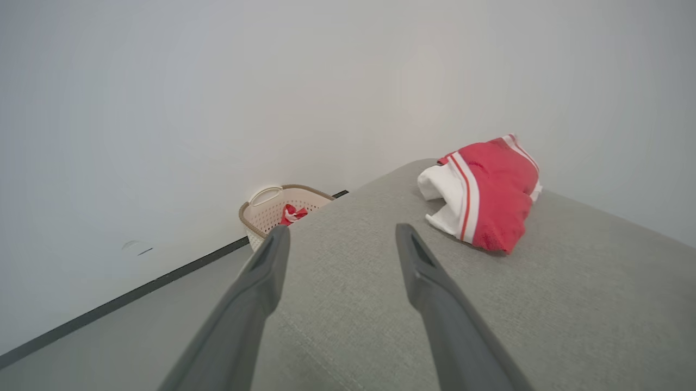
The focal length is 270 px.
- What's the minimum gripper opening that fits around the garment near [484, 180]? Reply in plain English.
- From the image, the width of the garment near [484, 180] is estimated at 12.9 centimetres.
